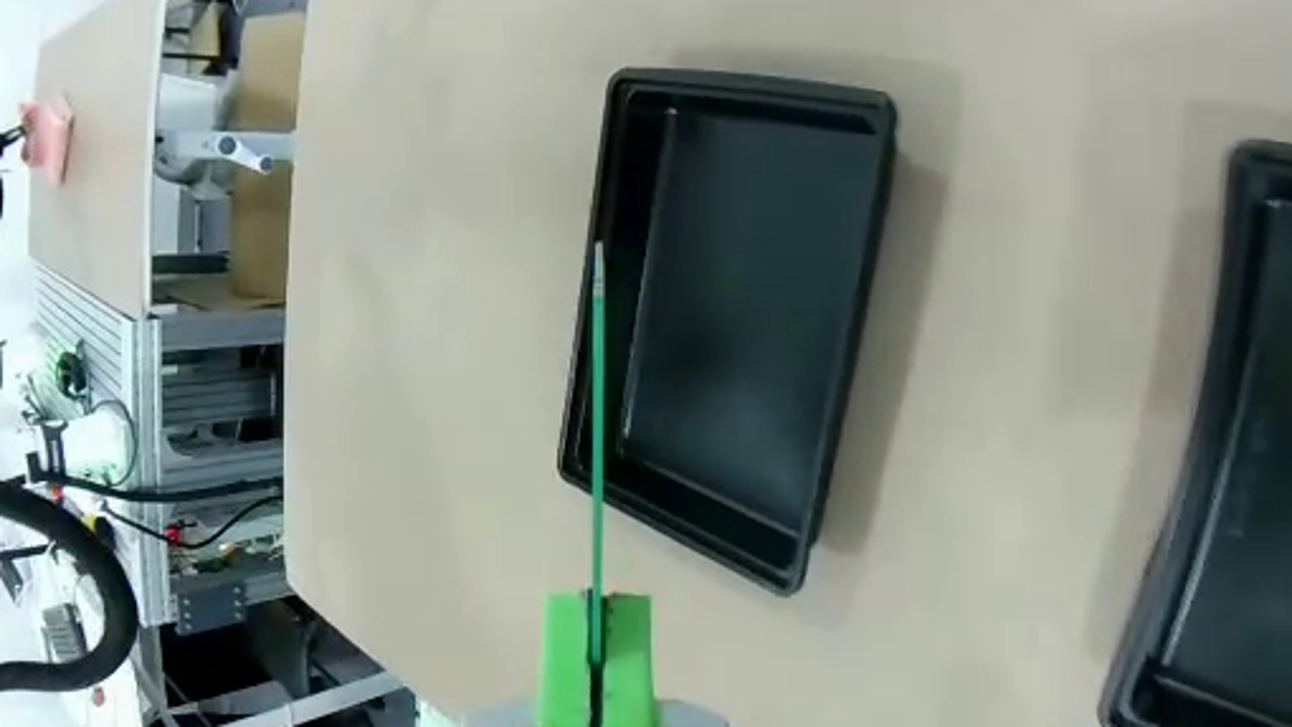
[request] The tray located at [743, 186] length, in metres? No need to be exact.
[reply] 0.19 m.
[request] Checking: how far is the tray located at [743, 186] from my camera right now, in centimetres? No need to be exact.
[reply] 37 cm.
